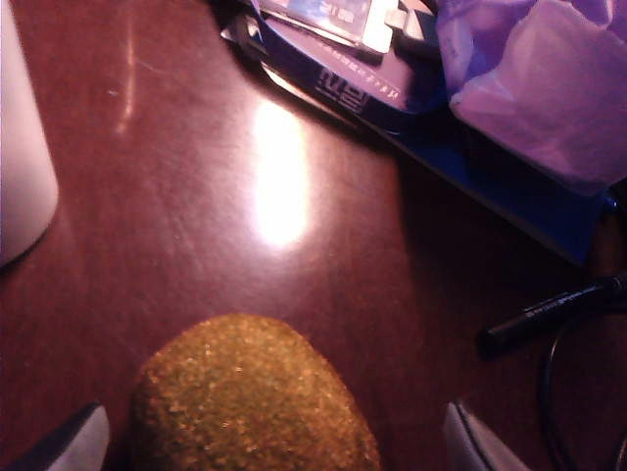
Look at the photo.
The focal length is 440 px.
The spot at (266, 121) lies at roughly 210 millimeters from the camera.
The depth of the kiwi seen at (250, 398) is 104 millimeters.
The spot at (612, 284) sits 228 millimeters from the camera.
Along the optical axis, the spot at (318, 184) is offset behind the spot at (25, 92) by 85 millimeters.
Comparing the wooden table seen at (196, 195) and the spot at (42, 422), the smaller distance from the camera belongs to the spot at (42, 422).
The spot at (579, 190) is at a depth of 227 millimeters.
